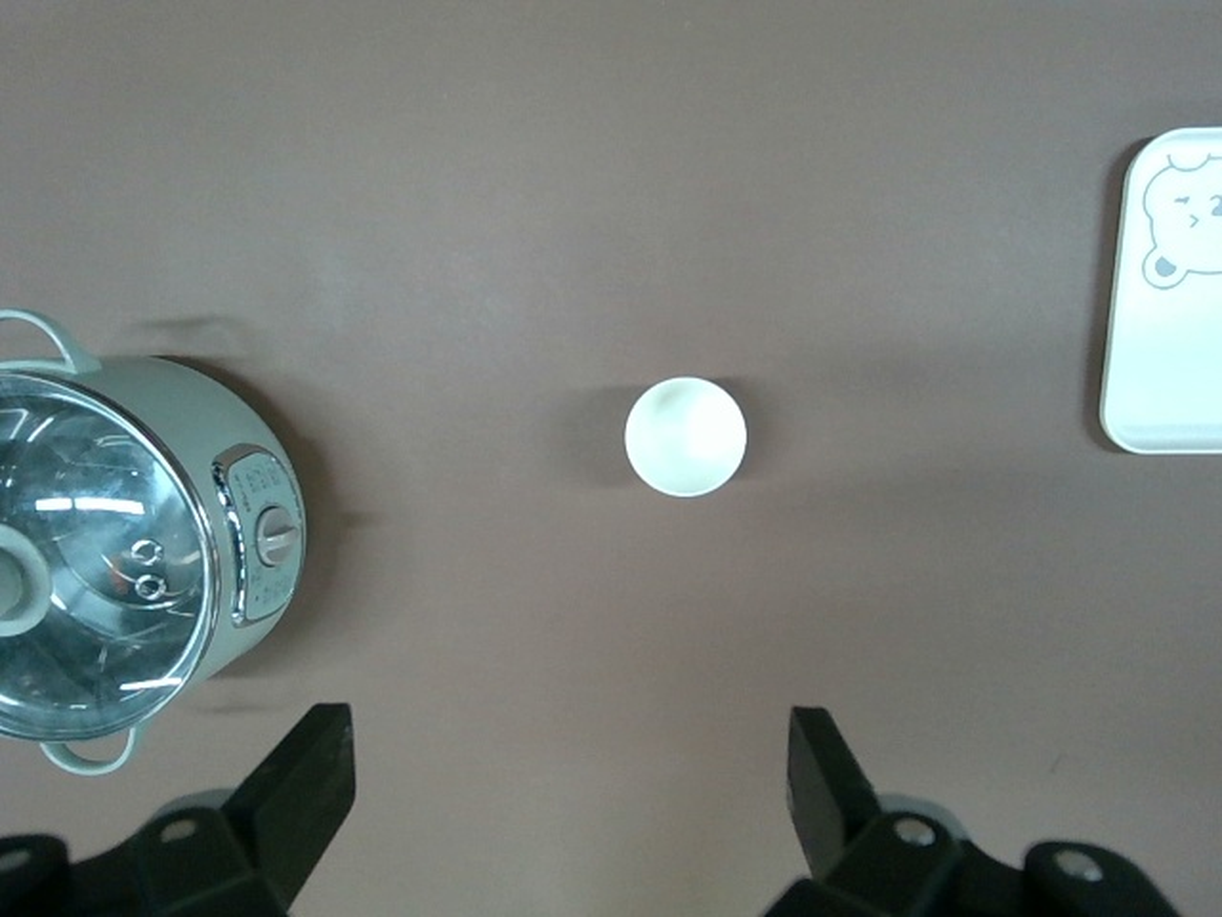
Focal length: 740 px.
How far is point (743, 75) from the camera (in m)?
0.512
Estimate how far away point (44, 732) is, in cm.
48.5
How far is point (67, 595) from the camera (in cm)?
53.4
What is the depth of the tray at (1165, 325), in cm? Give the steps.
Actual size ~ 21.9 cm
Edges: (1159, 136), (1159, 453)
Apparent size = 453 - 136 = 317 px
Distance = focal length * actual size / apparent size = 740 * 21.9 / 317 = 51.1 cm
